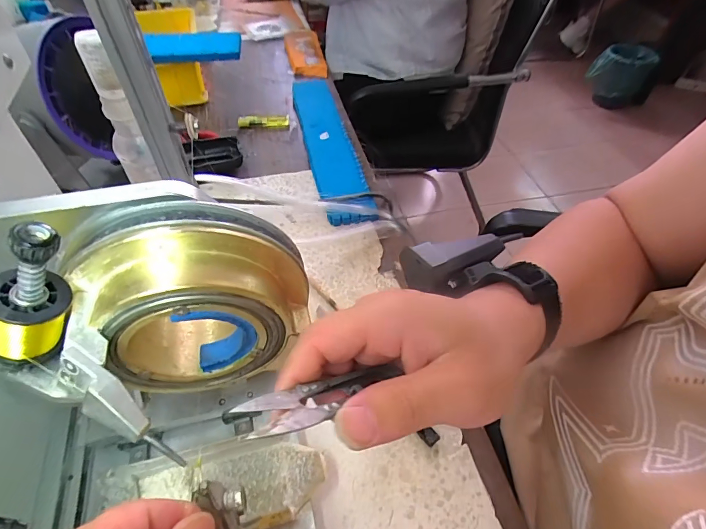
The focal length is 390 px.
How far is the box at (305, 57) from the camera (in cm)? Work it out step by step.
Edges: (298, 31), (312, 77)
Actual span ≈ 9.4 cm
Apparent span = sqrt((312 - 298)^2 + (77 - 31)^2) = 48 px
Depth = focal length * actual span / apparent span = 390 * 9.4 / 48 = 76.4 cm
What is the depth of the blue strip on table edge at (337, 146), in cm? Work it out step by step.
Edges: (305, 80), (355, 222)
Actual span ≈ 21.6 cm
Apparent span = sqrt((355 - 305)^2 + (222 - 80)^2) = 151 px
Depth = focal length * actual span / apparent span = 390 * 21.6 / 151 = 55.8 cm
